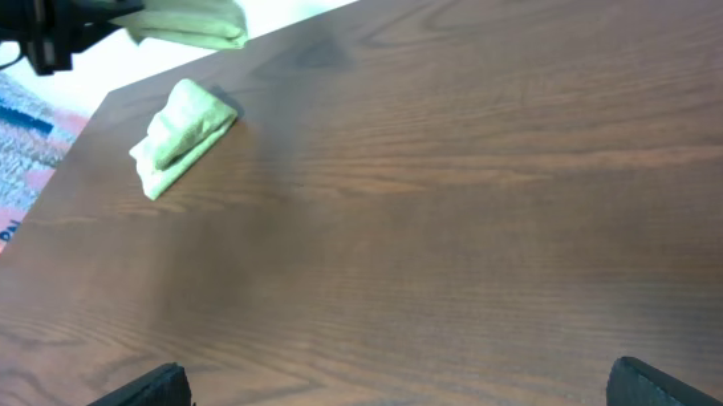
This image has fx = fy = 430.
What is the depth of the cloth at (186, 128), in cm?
61.5
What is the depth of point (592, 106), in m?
0.350
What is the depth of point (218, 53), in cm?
77.5
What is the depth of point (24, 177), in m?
1.032
